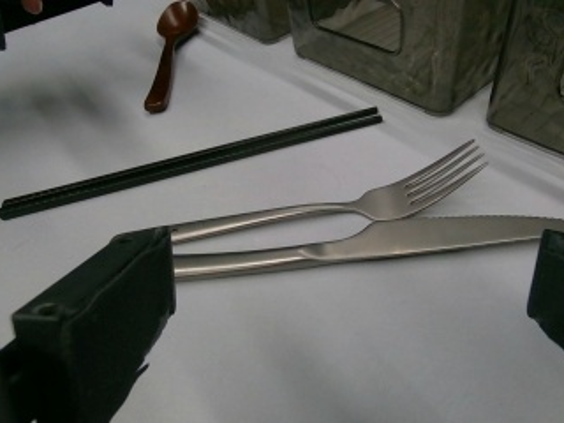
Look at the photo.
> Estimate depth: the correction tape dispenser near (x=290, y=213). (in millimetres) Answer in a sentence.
I can't spot any correction tape dispenser.
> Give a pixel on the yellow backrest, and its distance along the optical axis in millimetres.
I can't see the yellow backrest here.
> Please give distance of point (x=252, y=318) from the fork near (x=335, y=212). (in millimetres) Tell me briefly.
About 66 mm, straight-line.
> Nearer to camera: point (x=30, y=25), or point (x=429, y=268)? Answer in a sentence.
Point (x=429, y=268) is in front.
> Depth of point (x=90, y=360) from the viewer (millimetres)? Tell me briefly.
Somewhere near 62 mm.
